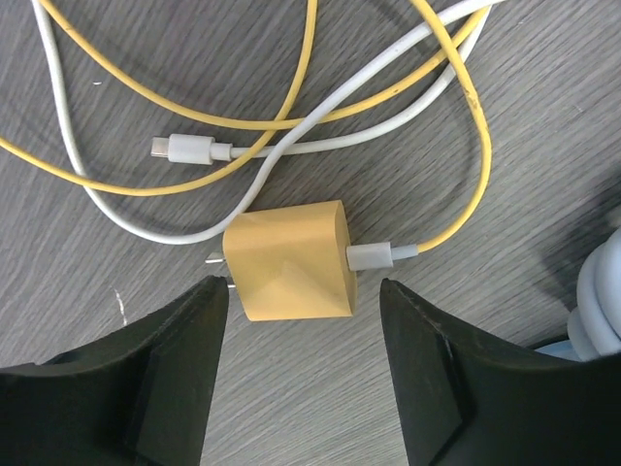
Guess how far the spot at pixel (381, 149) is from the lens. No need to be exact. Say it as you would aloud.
one hundred thirty-six millimetres

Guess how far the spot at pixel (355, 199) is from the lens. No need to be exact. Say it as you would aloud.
one hundred forty-seven millimetres

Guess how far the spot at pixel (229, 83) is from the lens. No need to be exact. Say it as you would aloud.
one hundred thirty-three millimetres

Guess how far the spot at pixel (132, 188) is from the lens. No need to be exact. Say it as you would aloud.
one hundred fifty-two millimetres

